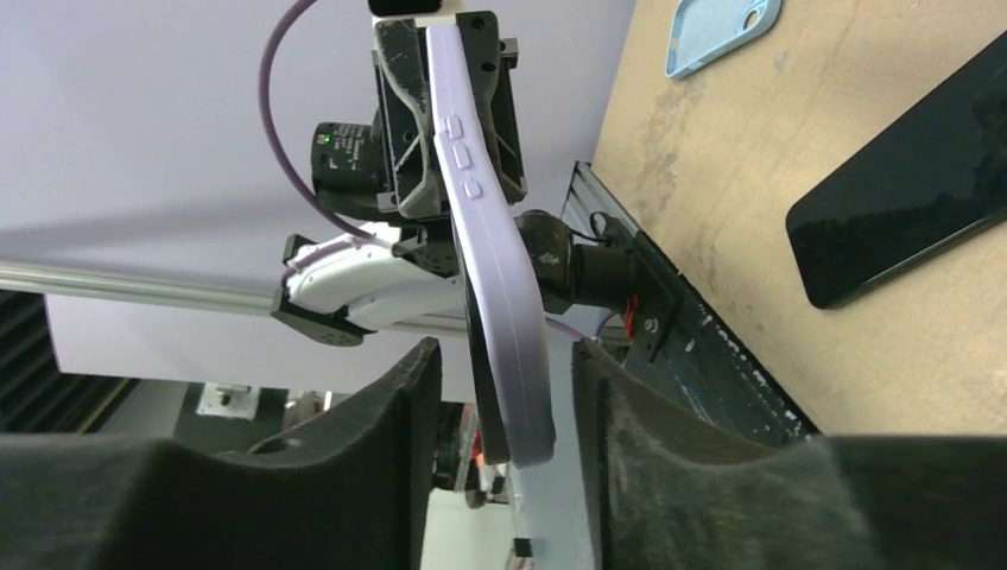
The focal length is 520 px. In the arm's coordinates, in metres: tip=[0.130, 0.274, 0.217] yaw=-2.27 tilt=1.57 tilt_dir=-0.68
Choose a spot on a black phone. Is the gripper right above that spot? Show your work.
Black phone: at (913, 195)
Spot straight below the gripper: right of the picture
Error right in the picture ≈ 0.008 m, after correcting for the viewing angle (in raw pixels, the point is left of the landing spot)
Error up in the picture ≈ 0.104 m
Picture right, in the arm's axes = (cos(yaw), sin(yaw)) = (cos(-2.27), sin(-2.27)) = (-0.644, -0.765)
Picture up, in the arm's axes = (-sin(yaw), cos(yaw)) = (0.765, -0.644)
Move = error right · picture right + error up · picture up = 0.008 · (-0.644, -0.765) + 0.104 · (0.765, -0.644) = (0.074, -0.073) m
Goal = tip + move = (0.130, 0.274) + (0.074, -0.073) = (0.204, 0.201) m
Length of the move = √(0.074² + (-0.073)²) = 0.104 m
Lined up (within 0.02 m)? 0.104 ≥ 0.02, so no
